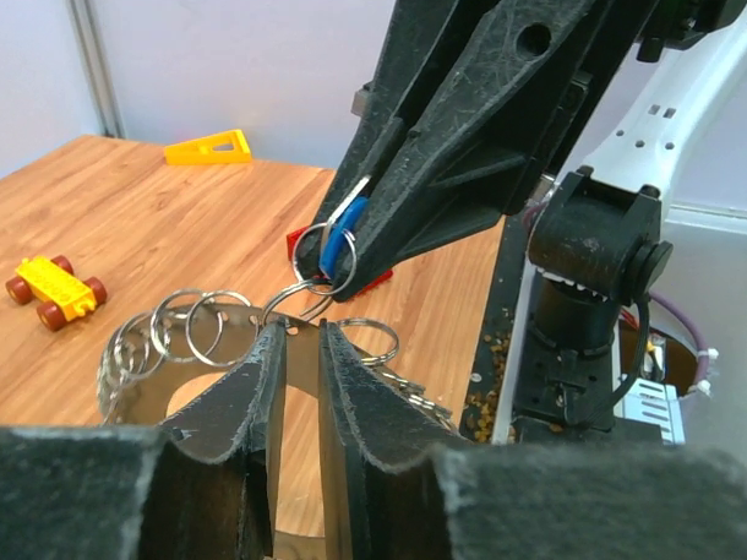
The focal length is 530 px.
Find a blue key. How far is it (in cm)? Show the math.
Pixel: (350, 216)
Endpoints: (323, 273), (358, 197)
Span in the image = sqrt((358 - 323)**2 + (273 - 197)**2) = 84 px
Real span ~ 2.1 cm
Depth = focal length * real span / span in the image = 530 * 2.1 / 84 = 13.2 cm
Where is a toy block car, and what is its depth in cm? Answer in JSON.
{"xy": [72, 297], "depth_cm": 49.6}
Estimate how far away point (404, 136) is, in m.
0.144
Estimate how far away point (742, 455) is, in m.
0.370
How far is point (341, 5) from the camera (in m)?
0.689
